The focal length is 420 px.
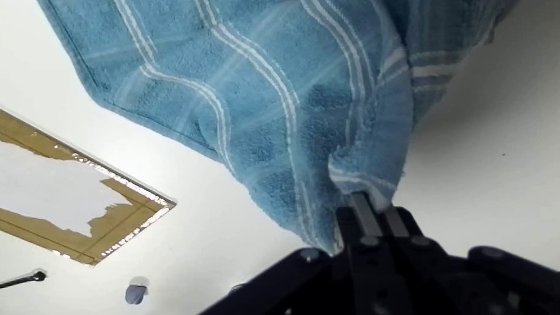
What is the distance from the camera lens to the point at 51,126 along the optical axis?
1.282ft

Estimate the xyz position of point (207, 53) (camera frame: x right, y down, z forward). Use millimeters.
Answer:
(-53, -76, 310)

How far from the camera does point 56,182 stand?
44.6cm

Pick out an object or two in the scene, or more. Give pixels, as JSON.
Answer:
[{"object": "blue cloth", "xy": [264, 93]}]

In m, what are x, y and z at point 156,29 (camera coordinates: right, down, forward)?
(-0.089, -0.092, 0.308)

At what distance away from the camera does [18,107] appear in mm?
377

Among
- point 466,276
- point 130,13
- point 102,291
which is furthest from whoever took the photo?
point 102,291

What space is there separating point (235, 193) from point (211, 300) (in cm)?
27.2

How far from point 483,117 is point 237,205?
0.845ft

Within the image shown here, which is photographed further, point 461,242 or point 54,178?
point 461,242

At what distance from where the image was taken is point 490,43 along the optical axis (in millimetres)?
303

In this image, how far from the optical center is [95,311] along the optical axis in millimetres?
686

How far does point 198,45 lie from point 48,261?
0.43m

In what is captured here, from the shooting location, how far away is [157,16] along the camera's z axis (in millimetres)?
300

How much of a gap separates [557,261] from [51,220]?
2.011 ft

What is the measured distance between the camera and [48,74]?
34.9cm

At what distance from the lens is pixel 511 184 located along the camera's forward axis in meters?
0.41

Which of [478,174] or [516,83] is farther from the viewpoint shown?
[478,174]
